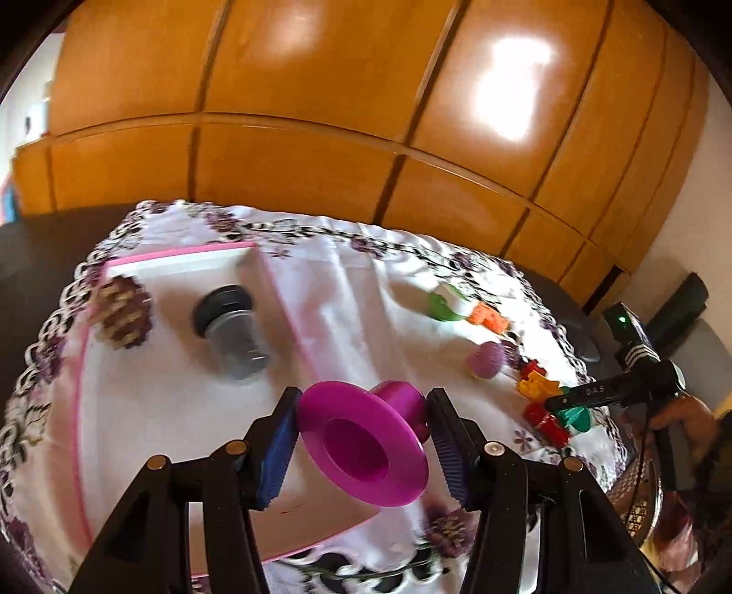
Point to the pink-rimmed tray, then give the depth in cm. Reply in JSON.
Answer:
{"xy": [171, 411], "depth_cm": 16.8}

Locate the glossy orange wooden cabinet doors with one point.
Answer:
[513,86]

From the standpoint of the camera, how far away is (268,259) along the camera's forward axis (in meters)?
0.335

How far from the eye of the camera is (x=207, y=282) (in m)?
0.272

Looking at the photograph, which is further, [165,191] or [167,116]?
[165,191]

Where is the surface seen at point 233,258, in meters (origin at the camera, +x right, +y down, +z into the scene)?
(-0.152, -0.071, 0.297)

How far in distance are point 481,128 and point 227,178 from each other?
50.9 cm

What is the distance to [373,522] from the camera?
15.6 cm

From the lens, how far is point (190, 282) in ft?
0.865

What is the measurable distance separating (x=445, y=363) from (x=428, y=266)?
212mm

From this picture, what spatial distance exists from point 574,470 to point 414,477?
2.13 inches

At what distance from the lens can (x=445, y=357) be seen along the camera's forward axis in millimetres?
318

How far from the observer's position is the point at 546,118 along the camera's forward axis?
42.4cm

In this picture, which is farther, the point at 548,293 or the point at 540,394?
the point at 548,293

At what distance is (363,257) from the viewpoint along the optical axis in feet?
1.361

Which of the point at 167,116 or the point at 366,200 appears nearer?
the point at 167,116

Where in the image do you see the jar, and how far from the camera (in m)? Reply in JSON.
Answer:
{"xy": [234, 331], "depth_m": 0.193}

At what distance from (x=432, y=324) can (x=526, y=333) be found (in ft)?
0.669

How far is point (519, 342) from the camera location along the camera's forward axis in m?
0.394

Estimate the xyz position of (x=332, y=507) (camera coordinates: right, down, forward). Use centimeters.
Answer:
(-2.1, 12.7, 15.8)
